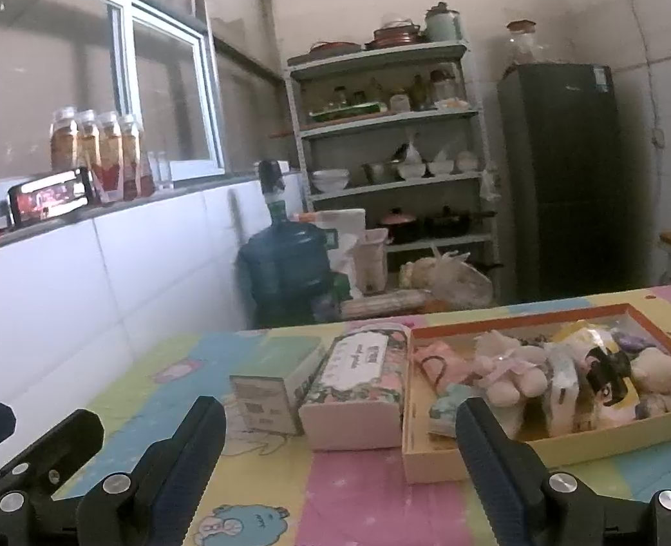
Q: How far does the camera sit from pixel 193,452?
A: Looks like 88 millimetres.
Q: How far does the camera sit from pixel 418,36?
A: Looks like 1886 millimetres.
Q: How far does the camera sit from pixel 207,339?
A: Looks like 655 millimetres.
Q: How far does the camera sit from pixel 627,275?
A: Looks like 1746 millimetres.
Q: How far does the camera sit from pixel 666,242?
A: Looks like 931 millimetres.
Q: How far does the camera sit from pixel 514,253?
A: Looks like 2175 millimetres.
